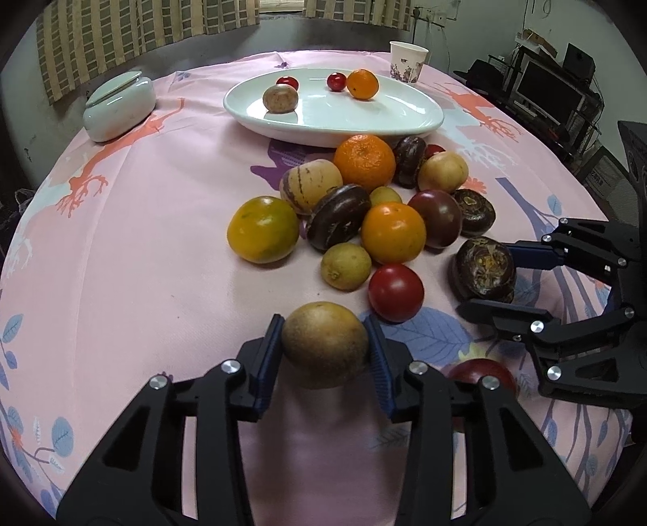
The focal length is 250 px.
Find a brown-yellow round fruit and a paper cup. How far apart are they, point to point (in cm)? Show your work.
Brown-yellow round fruit: at (324, 344), depth ≈ 9.6 cm
Paper cup: at (407, 58), depth ≈ 31.4 cm
Offset in the image plane ≈ 41.1 cm
Depth offset = 31.4 - 9.6 = 21.8 cm
Total distance = √(offset in the image plane² + depth offset²) = √(41.1² + 21.8²) = 46.5 cm
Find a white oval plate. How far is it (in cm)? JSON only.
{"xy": [404, 117], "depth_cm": 26.5}
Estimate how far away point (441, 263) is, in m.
0.156
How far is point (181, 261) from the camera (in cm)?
14.6
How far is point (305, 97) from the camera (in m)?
0.287
